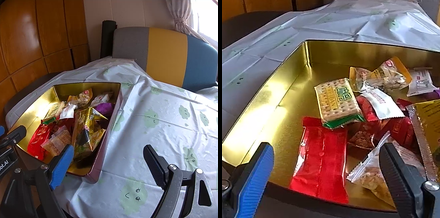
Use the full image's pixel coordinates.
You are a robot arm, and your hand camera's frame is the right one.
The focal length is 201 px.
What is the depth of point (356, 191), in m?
0.190
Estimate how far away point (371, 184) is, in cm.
17.1
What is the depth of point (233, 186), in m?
0.072
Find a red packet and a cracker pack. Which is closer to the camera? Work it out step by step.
Red packet: pixel (321, 164), depth ≈ 20.4 cm
Cracker pack: pixel (335, 102), depth ≈ 25.6 cm
Depths: 20.4 < 25.6
Closer: red packet
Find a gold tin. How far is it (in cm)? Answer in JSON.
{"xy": [278, 98], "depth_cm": 30.6}
